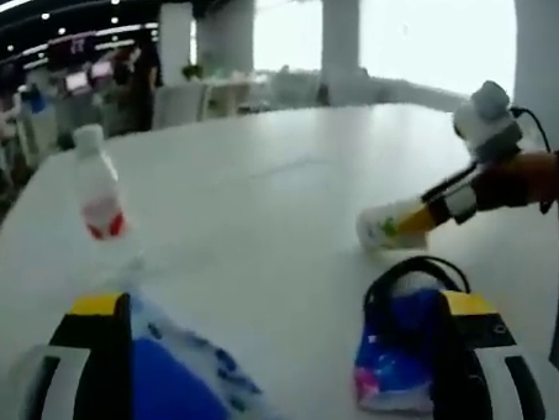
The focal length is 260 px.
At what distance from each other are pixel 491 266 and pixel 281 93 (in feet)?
8.445

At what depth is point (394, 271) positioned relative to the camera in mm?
247

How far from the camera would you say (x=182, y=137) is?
778mm

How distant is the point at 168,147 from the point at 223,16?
17.237 feet

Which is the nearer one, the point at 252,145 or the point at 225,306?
the point at 225,306

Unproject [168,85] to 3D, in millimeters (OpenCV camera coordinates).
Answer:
(-623, -677, 1247)

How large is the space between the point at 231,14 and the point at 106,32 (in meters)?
2.818

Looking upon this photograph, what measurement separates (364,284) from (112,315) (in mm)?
252

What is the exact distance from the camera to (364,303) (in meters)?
0.241

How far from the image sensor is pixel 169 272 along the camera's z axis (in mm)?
282

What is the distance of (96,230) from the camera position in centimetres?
21.9

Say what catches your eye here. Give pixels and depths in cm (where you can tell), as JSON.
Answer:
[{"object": "colourful pouch", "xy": [395, 350], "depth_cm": 18.1}, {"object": "white table", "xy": [269, 179], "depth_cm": 50.4}, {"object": "blue packet", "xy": [183, 402]}, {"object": "clear water bottle", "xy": [99, 198]}, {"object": "black cable", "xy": [407, 266]}]

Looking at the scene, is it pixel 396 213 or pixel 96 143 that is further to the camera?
pixel 396 213

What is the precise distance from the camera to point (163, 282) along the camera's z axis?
267 millimetres

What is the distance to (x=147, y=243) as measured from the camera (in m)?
0.322

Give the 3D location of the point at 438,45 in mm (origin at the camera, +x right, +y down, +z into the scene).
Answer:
(1442, -1430, 1677)

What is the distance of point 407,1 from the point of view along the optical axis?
168.3 centimetres

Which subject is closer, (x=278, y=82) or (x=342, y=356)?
(x=342, y=356)
